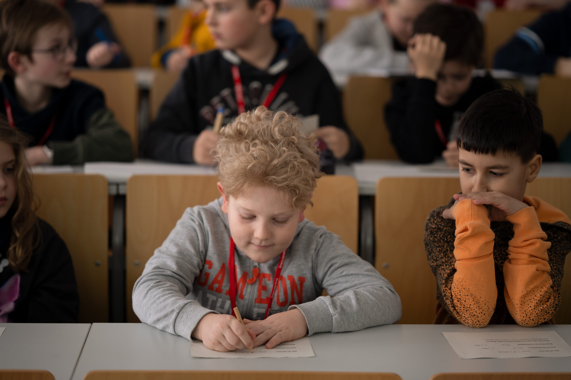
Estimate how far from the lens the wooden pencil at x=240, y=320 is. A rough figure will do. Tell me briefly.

Looks like 1.4 m.

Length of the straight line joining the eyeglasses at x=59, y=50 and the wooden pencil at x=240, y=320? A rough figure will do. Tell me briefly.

It's about 1.2 m.

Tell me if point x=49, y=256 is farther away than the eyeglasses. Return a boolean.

false

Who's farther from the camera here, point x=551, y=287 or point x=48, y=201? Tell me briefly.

That's point x=48, y=201.

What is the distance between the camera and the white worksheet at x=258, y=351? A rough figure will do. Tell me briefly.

1.4 m.

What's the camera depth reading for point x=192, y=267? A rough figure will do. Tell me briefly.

Point x=192, y=267 sits about 1.6 m away.

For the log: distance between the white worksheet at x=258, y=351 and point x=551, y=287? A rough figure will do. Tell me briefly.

The distance is about 0.6 m.

